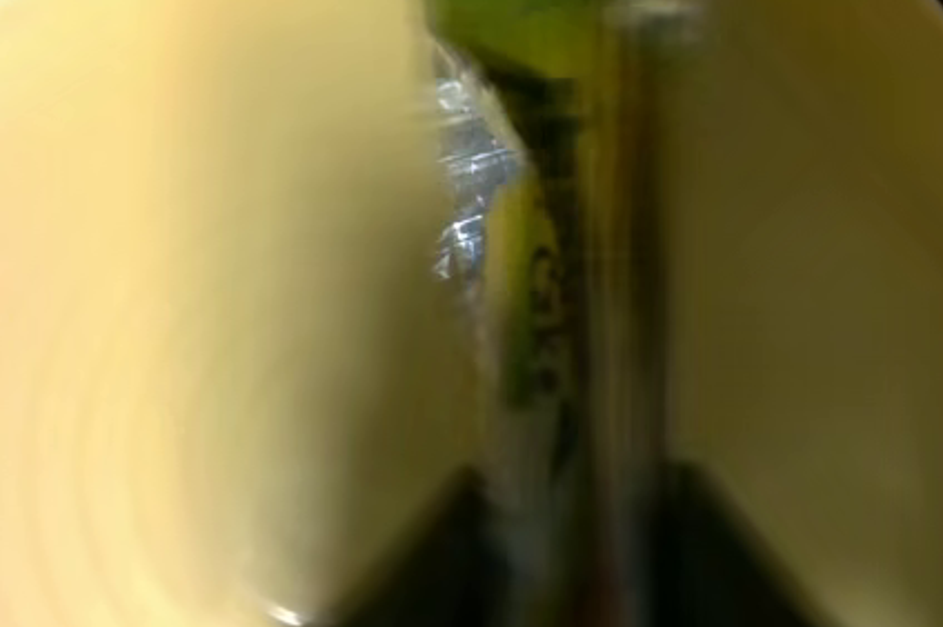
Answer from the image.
gripper axis vs the yellow plate at pixel (150, 152): inside 5 cm? Yes or no?
no

Report the distance the yellow plate at pixel (150, 152) lies ahead of the fingertips along the gripper's heading. Tell me briefly.
Close to 2.1 cm.

